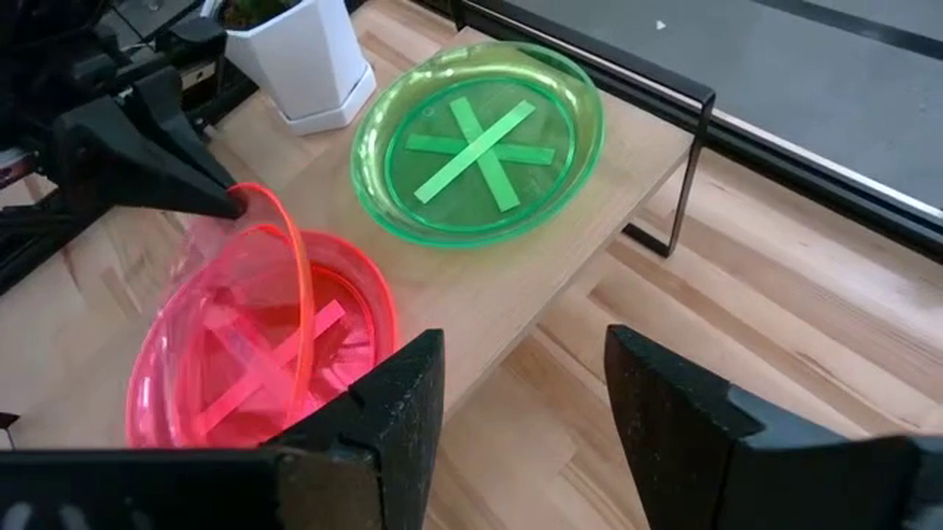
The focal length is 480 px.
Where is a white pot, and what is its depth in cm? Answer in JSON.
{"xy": [302, 59], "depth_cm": 47.6}
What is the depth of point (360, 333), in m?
0.26
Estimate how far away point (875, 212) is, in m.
0.37
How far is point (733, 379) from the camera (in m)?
0.35
